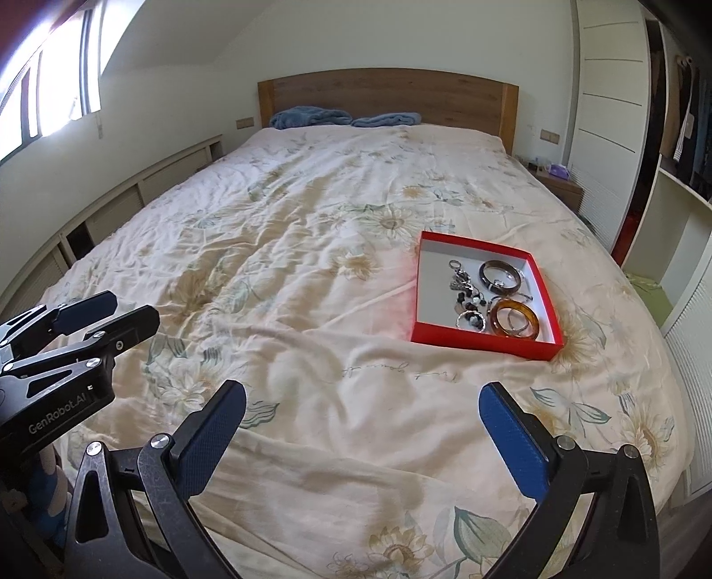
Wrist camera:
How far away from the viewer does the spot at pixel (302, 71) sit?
Around 140.1 cm.

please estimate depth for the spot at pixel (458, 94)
Around 136.2 cm.

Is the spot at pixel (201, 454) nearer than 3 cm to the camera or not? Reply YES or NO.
NO.

